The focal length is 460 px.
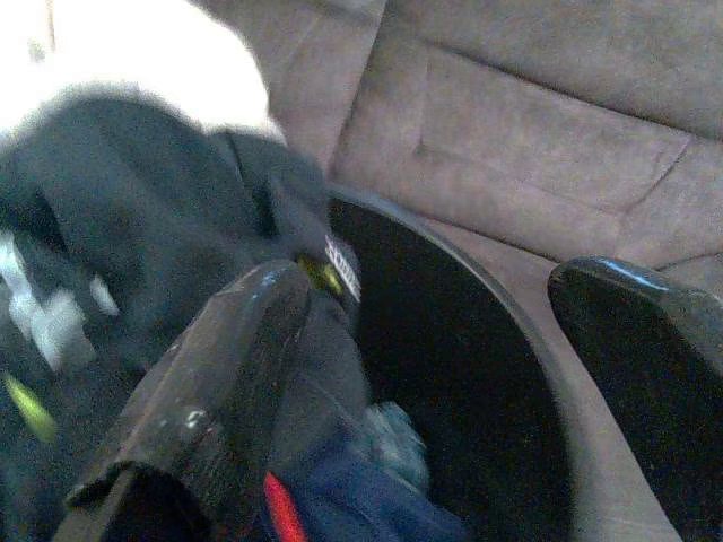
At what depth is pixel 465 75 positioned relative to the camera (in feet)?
2.79

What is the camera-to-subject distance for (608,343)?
0.08m

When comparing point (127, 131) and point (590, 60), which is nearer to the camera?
point (127, 131)

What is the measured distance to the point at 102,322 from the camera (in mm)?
145

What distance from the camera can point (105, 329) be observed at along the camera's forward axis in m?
0.14

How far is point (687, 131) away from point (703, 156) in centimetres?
5.5

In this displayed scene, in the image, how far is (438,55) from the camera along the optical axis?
2.803 feet

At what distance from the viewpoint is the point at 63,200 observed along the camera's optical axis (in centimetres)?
15.5

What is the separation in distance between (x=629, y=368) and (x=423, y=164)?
823 millimetres

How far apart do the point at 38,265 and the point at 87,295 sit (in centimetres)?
1.9

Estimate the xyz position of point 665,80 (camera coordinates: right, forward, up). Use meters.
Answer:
(0.547, 0.820, 0.334)

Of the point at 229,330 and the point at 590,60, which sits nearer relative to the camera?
the point at 229,330

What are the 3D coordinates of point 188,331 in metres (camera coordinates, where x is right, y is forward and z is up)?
(-0.027, 0.072, -0.010)

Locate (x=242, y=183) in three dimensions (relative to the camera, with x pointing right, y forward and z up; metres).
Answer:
(-0.055, 0.211, 0.038)

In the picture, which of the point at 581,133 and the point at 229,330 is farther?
the point at 581,133

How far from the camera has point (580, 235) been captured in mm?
879

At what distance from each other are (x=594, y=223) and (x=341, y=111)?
0.53 metres

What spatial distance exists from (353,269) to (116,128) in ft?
0.40

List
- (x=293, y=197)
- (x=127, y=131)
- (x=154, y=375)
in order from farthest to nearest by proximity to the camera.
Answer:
1. (x=293, y=197)
2. (x=127, y=131)
3. (x=154, y=375)

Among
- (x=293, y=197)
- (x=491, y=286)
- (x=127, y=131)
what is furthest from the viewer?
(x=491, y=286)

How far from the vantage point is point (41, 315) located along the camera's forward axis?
141mm

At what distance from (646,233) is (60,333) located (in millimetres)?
978

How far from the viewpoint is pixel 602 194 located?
862 mm
